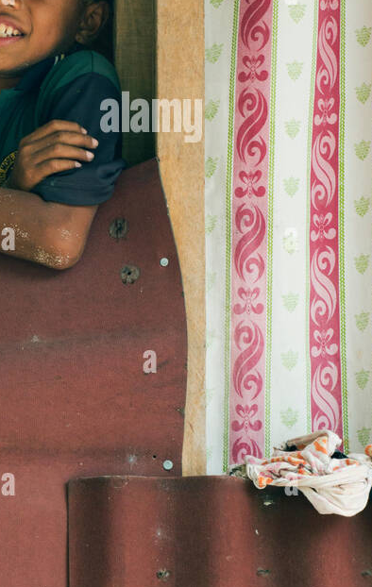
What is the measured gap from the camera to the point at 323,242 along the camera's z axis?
115 inches

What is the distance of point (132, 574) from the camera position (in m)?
2.55

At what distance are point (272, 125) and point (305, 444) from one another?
678mm

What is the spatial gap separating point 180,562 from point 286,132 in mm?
934

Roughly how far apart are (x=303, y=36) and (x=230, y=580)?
115 cm

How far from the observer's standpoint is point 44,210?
261 cm

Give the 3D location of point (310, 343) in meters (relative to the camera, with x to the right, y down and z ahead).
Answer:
(0.27, 0.11, 2.91)

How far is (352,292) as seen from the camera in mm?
2926

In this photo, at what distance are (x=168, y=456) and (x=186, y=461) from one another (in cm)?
7

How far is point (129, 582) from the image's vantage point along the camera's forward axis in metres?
2.55

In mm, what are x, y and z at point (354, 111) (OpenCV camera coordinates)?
(369, -397, 2921)

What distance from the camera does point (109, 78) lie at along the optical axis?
279cm

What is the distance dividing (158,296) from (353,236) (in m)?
0.52

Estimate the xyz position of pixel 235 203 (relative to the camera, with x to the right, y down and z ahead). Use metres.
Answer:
(0.11, -0.19, 2.88)

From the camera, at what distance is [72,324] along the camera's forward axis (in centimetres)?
262

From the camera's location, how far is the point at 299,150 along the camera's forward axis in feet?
9.50

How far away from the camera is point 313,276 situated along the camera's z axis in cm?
292

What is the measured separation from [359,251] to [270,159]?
0.91 feet
